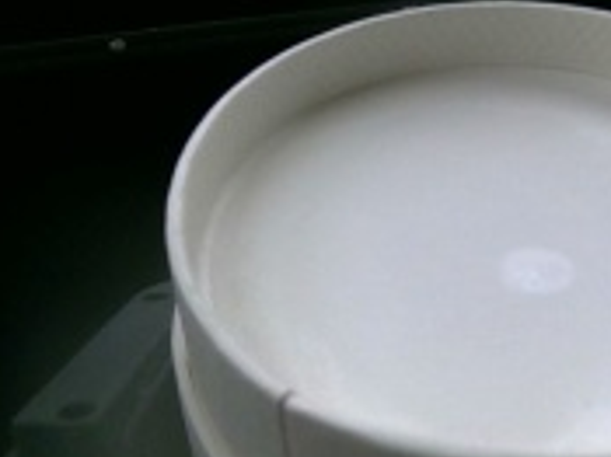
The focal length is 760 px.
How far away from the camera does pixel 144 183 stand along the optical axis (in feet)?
4.207

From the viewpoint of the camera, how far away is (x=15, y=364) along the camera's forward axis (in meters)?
1.251

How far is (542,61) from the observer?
0.109 metres

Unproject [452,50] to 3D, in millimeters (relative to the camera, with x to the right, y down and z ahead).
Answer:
(21, -26, 109)

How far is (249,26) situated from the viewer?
130.9 cm

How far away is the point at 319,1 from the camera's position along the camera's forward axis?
135.5 cm

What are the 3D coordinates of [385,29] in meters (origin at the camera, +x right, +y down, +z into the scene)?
(0.011, -0.027, 0.104)

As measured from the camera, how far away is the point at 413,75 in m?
0.109

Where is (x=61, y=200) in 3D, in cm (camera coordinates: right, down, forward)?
(-37.0, -4.1, 124.6)

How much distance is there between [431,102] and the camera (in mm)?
104

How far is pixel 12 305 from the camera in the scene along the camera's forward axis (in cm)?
123.9

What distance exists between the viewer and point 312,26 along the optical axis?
1.352m
